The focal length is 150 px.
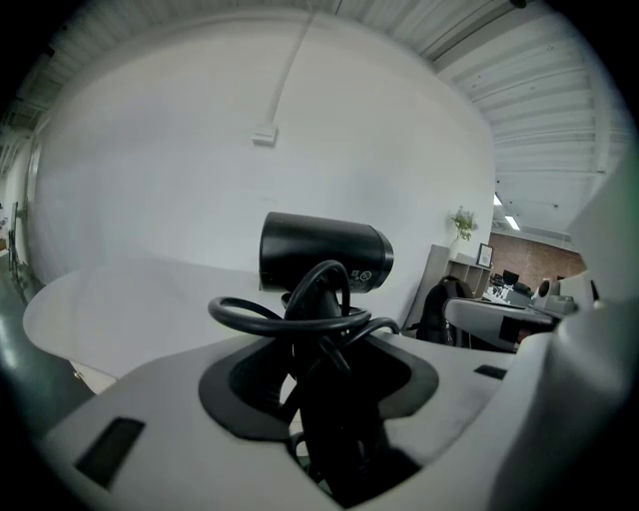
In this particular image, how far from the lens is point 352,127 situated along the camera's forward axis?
0.551 meters

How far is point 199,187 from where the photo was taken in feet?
1.562

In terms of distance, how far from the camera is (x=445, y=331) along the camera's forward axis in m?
0.609

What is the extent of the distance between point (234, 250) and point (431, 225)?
106.8 cm

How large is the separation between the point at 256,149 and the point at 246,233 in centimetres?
34.0

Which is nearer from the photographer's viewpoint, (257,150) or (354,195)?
(257,150)

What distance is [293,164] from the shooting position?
54.5cm

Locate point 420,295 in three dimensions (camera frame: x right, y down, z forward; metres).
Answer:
(0.651, 0.260, 0.849)

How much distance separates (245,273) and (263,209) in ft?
0.897

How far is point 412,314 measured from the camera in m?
0.879

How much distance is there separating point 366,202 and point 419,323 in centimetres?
72.9

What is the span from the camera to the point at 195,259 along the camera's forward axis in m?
0.538

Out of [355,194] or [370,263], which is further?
[355,194]

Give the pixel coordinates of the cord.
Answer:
[286,318]

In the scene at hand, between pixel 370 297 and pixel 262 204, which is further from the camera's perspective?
pixel 370 297

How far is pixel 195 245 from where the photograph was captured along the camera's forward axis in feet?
1.722

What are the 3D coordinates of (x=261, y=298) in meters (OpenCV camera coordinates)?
(-0.184, 0.136, 0.446)

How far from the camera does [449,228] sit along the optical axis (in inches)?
32.93
